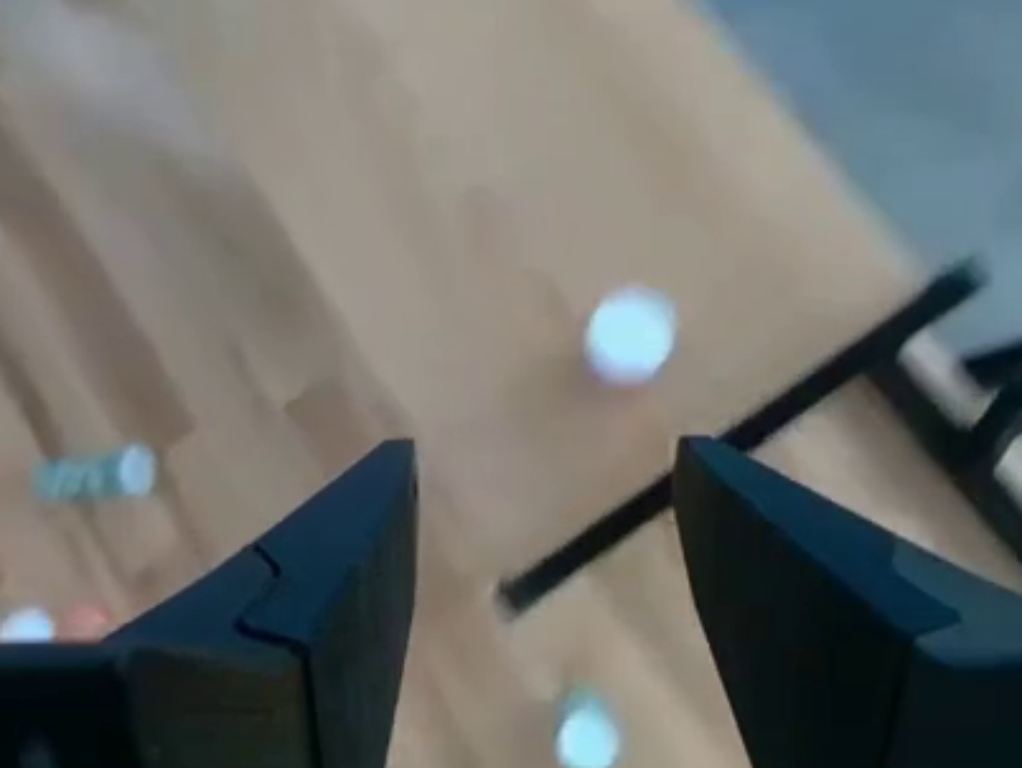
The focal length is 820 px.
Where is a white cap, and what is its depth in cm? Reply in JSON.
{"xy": [631, 324], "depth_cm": 25.7}
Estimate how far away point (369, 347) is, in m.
0.33
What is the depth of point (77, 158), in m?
0.51
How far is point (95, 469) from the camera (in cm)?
46.9
